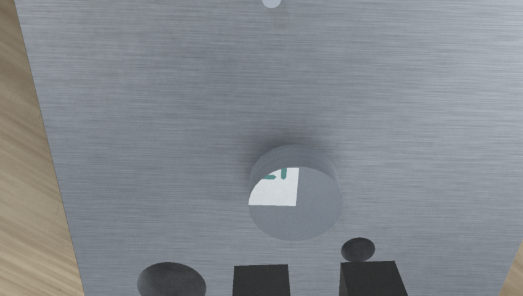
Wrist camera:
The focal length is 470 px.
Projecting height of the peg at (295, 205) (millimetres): 12 millimeters
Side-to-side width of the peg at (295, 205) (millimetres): 28 millimeters
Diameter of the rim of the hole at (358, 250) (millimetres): 12 millimeters
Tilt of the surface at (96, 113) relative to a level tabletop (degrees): 0°
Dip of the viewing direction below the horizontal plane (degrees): 58°
